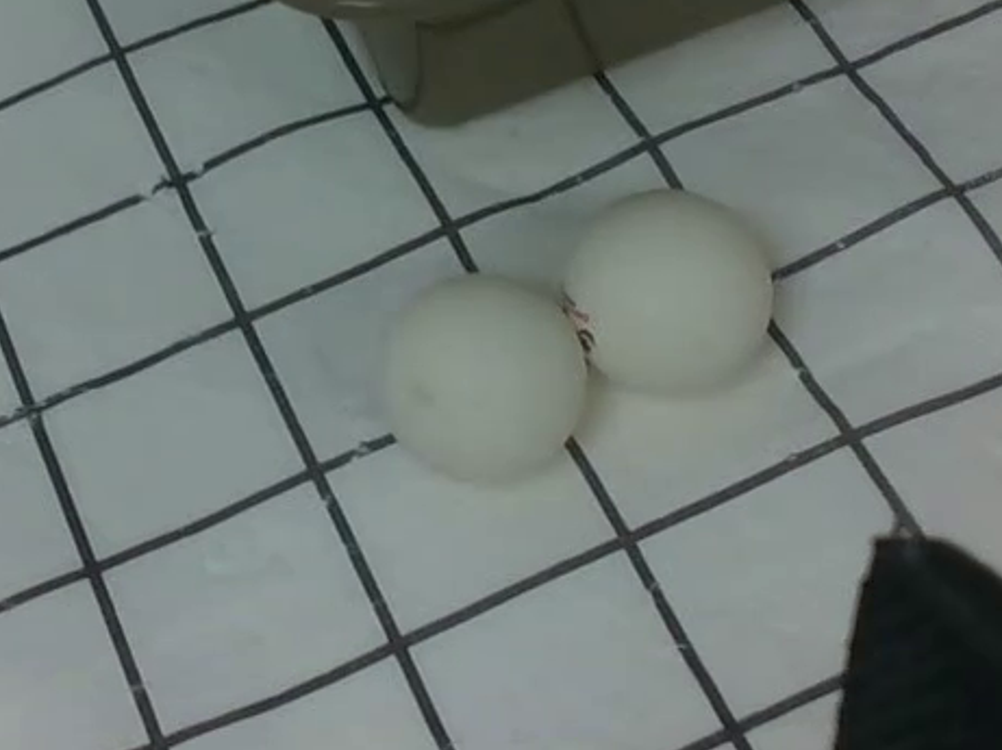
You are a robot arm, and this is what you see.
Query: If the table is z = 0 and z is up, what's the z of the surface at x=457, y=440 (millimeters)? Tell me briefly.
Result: Relative to the table, the height of the surface at x=457, y=440 is 21mm.
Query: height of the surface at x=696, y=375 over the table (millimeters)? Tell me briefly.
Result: Measured up from the table, the surface at x=696, y=375 is at 16mm.
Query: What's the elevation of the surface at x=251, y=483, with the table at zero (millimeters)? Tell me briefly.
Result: The surface at x=251, y=483 is 0mm above the table.
